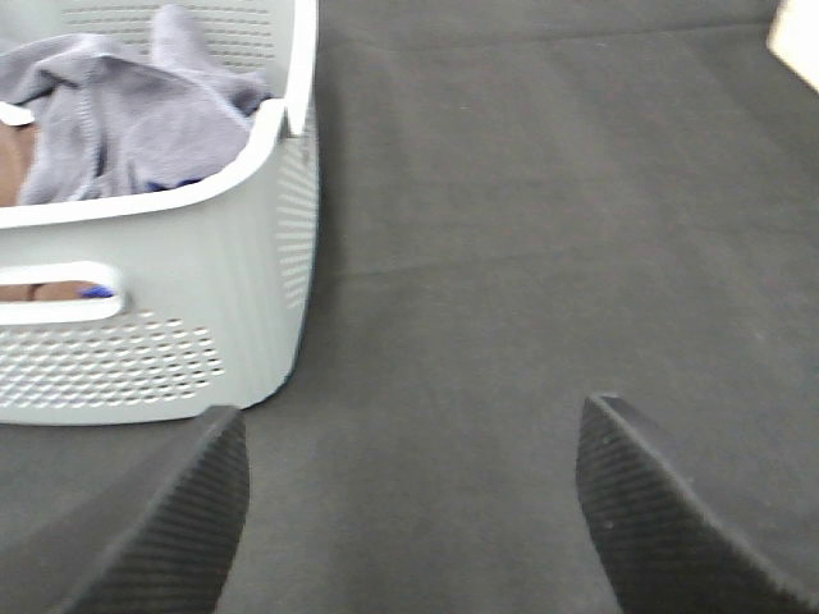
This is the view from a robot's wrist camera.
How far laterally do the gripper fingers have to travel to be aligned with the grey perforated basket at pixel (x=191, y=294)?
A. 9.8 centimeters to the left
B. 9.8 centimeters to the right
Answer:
A
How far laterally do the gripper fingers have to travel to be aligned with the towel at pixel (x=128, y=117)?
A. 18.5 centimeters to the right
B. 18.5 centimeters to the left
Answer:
B
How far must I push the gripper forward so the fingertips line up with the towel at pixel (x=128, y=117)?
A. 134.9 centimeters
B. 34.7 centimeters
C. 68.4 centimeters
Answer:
B
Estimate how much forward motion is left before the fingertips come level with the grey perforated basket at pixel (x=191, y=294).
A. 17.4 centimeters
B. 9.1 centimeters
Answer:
A
